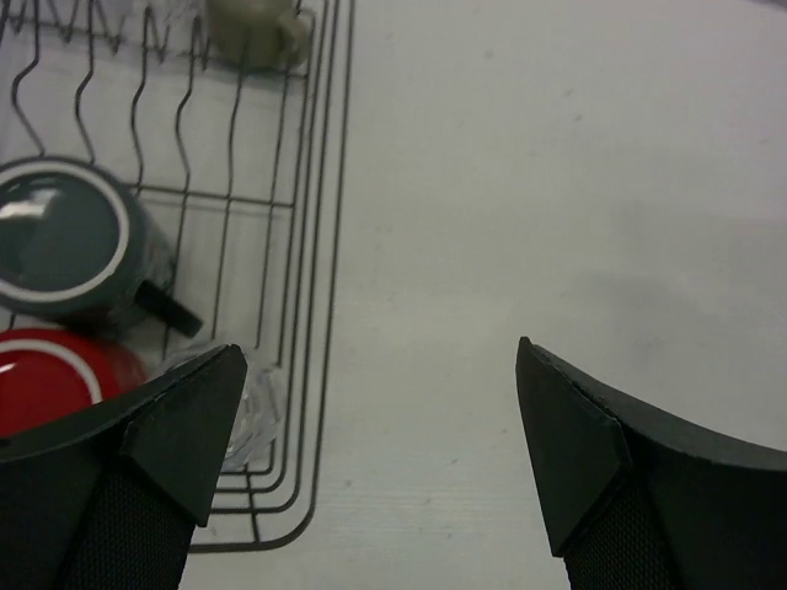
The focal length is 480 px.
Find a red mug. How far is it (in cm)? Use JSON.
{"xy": [55, 371], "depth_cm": 22.5}
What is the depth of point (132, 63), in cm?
36.5
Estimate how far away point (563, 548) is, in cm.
10.5
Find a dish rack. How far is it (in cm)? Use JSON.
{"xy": [230, 153], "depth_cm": 37.3}
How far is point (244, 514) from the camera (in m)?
0.334
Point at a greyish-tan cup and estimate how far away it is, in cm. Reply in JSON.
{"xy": [277, 33], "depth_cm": 33.6}
